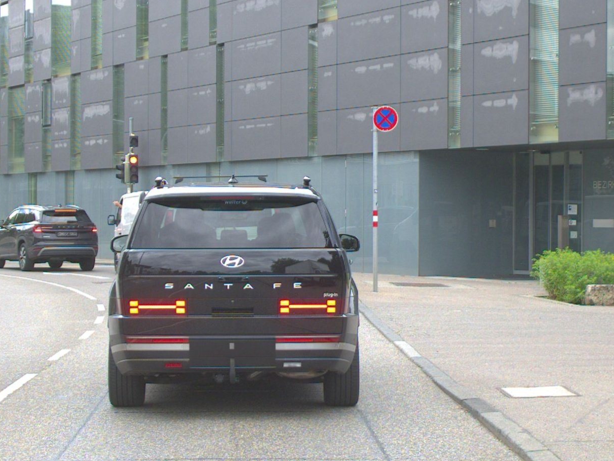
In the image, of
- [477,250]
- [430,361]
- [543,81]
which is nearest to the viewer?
[430,361]

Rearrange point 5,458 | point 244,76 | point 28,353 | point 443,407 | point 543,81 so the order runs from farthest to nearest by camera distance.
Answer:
point 244,76
point 543,81
point 28,353
point 443,407
point 5,458

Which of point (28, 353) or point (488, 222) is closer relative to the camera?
point (28, 353)

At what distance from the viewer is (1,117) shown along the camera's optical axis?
72772 mm

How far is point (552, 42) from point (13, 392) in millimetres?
21392

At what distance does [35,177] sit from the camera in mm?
63277

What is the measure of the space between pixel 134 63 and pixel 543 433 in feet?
144

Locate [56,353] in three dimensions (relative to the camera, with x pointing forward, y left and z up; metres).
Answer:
(18.40, 2.68, -1.31)

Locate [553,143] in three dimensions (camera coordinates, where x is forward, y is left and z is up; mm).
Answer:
(33592, -4780, 1682)

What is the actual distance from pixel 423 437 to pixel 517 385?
3149 mm

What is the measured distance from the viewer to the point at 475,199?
38.5 meters

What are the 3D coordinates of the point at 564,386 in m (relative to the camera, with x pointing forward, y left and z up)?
(14.49, -2.16, -1.30)

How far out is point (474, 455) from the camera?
423 inches

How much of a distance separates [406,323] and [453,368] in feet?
19.4

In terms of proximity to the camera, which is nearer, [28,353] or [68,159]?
[28,353]

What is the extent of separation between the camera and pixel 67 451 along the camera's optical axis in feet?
35.2

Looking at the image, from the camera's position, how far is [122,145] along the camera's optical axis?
5496 cm

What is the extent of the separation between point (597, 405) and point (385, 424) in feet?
5.93

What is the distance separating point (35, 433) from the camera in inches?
468

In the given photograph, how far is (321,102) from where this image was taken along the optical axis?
42585 millimetres

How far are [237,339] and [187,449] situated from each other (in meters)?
1.20

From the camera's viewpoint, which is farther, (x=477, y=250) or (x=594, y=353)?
(x=477, y=250)

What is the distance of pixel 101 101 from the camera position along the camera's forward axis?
56731 millimetres
